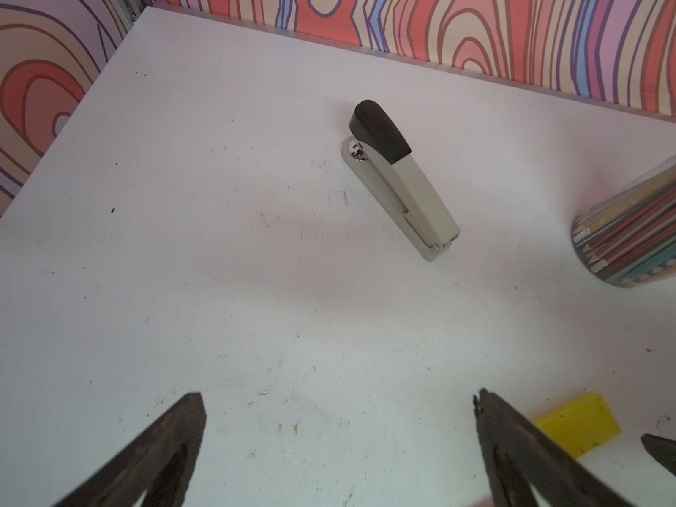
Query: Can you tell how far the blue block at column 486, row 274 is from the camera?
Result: blue block not visible
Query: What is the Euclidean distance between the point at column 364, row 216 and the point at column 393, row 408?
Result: 0.160 m
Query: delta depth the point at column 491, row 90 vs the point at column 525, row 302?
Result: 0.094 m
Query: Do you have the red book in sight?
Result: no
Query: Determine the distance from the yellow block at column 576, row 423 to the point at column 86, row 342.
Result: 0.391 m
